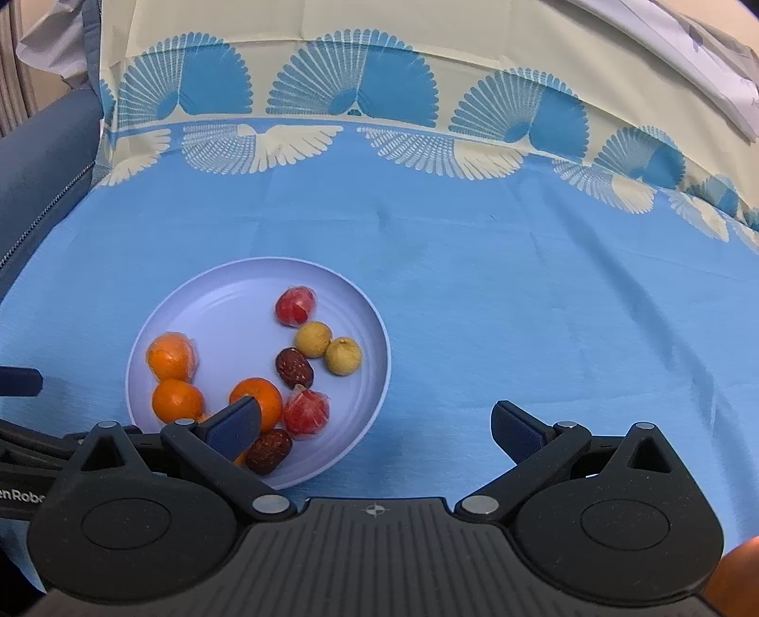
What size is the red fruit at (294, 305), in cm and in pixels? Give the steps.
True span ≈ 3.5 cm
Edge pixels: (284, 324), (305, 286)
Apparent span = √((305 − 284)² + (324 − 286)²) = 43 px
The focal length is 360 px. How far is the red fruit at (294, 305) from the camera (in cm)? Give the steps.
Distance from the camera = focal length × true span ÷ apparent span = 360 × 3.5 ÷ 43 = 29.3 cm
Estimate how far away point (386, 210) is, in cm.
39.6
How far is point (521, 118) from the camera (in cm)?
51.7
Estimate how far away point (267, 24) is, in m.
0.397
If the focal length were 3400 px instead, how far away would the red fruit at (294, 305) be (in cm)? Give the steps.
Distance from the camera = focal length × true span ÷ apparent span = 3400 × 3.5 ÷ 43 = 276.7 cm
